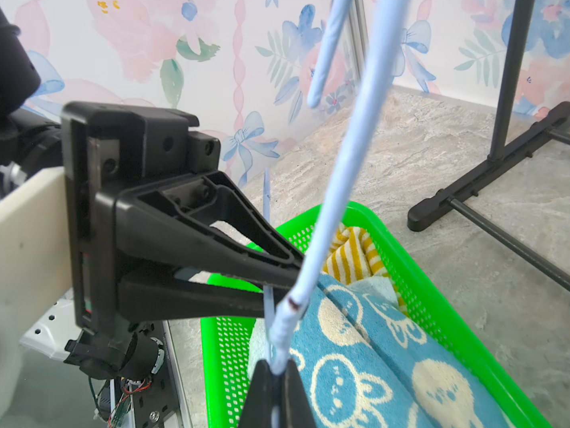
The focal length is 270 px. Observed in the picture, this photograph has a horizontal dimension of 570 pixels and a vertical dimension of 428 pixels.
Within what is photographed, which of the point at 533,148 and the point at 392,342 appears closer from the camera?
the point at 392,342

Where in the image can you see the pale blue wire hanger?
(348, 160)

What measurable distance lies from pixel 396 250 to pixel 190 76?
1.705ft

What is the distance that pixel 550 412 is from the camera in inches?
9.97

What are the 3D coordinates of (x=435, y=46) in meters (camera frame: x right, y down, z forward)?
(0.315, -0.325, 0.573)

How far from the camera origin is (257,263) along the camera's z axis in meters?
0.104

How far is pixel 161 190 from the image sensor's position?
0.106 m

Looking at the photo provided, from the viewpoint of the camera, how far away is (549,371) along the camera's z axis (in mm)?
271

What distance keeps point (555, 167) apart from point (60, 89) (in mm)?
810

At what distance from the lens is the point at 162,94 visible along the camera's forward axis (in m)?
0.560

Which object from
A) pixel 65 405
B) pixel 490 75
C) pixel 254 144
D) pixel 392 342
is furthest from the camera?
pixel 254 144

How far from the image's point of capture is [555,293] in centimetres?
30.8

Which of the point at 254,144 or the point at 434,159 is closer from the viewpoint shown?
the point at 434,159

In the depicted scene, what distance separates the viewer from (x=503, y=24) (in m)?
0.459

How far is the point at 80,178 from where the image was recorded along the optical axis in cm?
10.1

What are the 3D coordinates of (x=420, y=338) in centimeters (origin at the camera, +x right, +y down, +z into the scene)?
(12.3, 10.6, 24.2)

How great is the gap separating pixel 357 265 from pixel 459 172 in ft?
0.874

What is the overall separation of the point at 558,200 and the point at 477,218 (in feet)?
0.351
